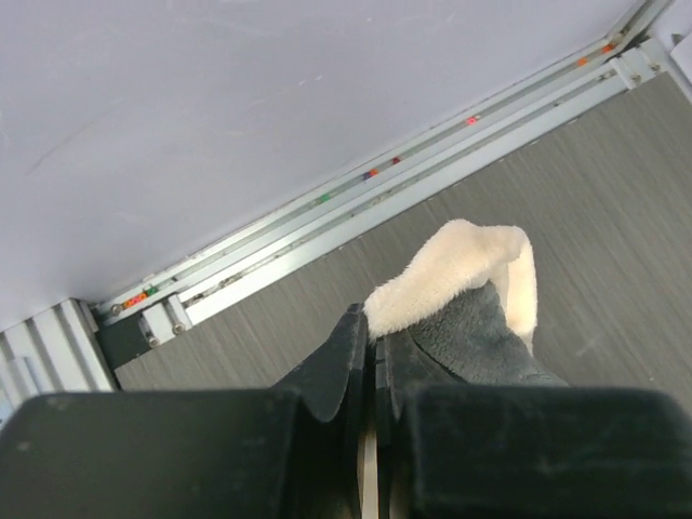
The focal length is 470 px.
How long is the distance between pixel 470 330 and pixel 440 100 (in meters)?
0.40

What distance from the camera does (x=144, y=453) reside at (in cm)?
3.2

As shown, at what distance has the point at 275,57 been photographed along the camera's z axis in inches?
12.00

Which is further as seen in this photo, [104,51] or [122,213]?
[122,213]

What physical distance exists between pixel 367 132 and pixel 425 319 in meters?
0.37

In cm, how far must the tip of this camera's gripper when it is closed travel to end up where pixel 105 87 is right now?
20.8

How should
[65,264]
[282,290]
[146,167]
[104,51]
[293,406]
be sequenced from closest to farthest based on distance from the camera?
[293,406], [104,51], [146,167], [65,264], [282,290]

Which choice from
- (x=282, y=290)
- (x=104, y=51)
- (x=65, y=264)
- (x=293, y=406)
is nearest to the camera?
(x=293, y=406)

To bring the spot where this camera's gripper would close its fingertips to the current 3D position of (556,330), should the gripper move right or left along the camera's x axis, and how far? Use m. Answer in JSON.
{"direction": "right", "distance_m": 0.212}

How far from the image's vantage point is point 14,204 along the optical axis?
1.035 feet

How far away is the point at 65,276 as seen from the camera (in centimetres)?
44.5

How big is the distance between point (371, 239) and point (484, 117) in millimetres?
198

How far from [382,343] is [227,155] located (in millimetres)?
313

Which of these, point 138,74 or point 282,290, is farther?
point 282,290

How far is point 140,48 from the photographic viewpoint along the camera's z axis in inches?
9.69

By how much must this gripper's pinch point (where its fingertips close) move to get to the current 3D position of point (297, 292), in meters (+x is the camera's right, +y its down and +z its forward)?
(-0.057, 0.016, 0.343)

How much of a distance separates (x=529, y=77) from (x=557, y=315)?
0.28 metres

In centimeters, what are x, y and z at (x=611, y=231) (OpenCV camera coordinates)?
(28.9, -3.0, 48.8)

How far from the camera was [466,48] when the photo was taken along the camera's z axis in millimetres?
414

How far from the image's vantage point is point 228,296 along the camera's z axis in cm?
49.8

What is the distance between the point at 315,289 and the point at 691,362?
0.40 m

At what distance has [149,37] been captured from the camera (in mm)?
243

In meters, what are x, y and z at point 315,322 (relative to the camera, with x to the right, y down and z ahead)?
(-0.031, 0.065, 0.484)

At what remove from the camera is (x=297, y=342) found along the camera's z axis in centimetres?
48.1

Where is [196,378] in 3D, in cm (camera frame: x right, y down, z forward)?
(-15.0, 12.0, 47.9)

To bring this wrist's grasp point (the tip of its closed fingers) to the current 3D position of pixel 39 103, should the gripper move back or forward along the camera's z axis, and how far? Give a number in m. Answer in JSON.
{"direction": "forward", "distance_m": 0.100}

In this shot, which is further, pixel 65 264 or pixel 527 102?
pixel 527 102
